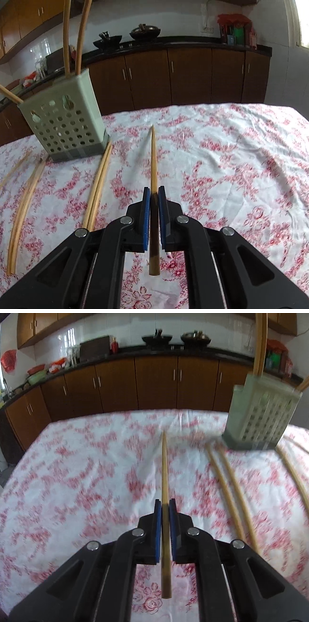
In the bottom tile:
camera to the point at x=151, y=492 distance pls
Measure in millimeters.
190
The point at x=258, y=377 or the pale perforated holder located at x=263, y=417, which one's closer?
point at x=258, y=377
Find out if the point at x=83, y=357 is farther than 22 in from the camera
yes
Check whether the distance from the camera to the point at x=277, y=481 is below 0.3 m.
yes
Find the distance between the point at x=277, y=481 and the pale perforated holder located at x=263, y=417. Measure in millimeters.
112
